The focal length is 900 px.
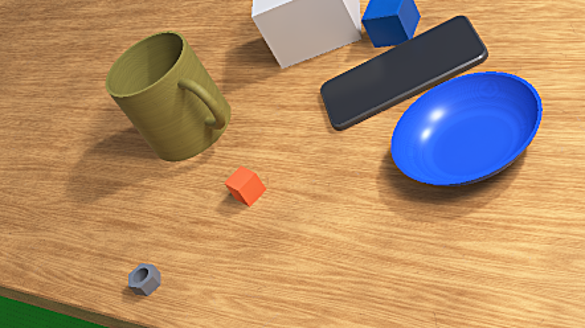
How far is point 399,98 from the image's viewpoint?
2.677 ft

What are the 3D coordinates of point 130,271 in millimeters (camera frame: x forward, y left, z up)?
(826, 150, -100)

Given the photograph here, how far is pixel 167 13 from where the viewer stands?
1135 mm

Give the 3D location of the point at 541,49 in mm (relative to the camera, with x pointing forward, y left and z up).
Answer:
(788, -211, 96)

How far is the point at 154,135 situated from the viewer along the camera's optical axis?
889 millimetres

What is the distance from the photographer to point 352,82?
2.816 ft

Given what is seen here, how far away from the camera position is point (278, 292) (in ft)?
2.382

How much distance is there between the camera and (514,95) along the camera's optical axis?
0.741 m

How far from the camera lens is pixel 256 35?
1008 mm

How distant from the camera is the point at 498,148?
2.377 feet

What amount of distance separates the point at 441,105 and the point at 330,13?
0.178 m

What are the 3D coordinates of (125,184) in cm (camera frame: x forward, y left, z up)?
(92.5, 17.3, -2.1)

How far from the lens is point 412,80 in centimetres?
82.2

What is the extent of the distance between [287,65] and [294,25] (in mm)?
49
